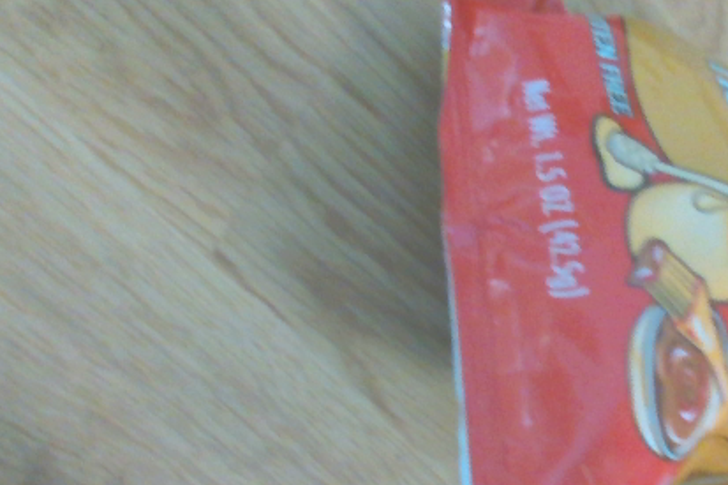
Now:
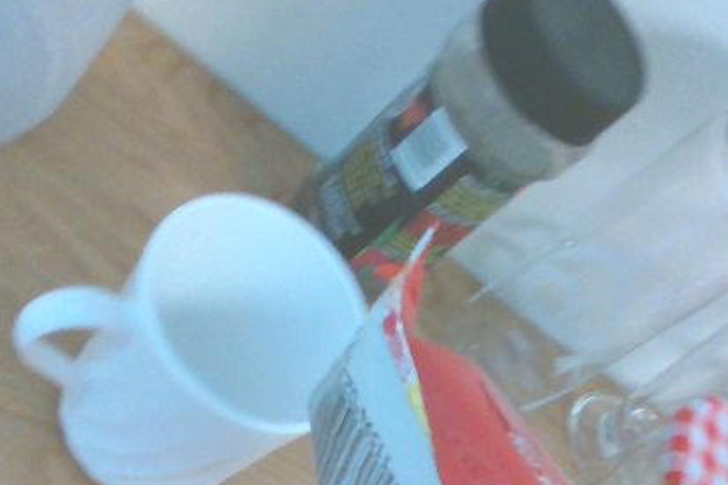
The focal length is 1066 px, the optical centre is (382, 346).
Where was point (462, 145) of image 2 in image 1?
out of view
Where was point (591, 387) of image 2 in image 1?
out of view
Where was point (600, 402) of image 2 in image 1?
out of view
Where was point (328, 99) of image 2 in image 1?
out of view
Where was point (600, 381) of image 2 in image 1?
out of view
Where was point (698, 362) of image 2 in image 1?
out of view
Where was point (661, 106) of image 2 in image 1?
out of view
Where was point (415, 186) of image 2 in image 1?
out of view
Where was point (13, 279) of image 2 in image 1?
out of view
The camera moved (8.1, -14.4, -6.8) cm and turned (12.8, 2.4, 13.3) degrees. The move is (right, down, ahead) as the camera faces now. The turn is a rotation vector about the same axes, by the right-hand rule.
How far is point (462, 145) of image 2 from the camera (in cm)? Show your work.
Match in image 1: out of view, so can't triangulate
Depth by eye ≈ 38.0 cm
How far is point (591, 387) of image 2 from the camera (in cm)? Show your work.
Match in image 1: out of view, so can't triangulate
Depth by eye ≈ 55.9 cm
